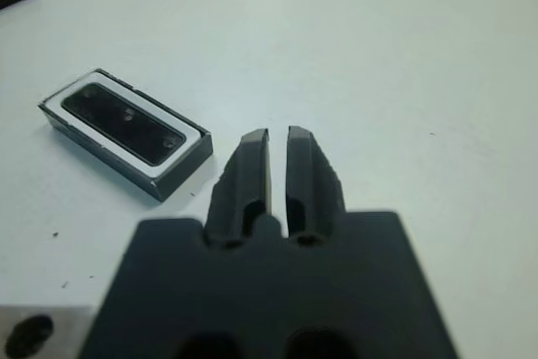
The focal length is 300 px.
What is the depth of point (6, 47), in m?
0.263
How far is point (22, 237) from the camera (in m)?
0.164
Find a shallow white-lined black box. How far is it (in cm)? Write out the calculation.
Pixel: (128, 129)
Edges: (103, 161), (148, 96)
Span in pixels = √((148 − 103)² + (161 − 96)²) = 79 px
True span ≈ 5.2 cm
Depth = focal length × true span / span in pixels = 300 × 5.2 / 79 = 19.7 cm
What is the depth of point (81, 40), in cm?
27.9
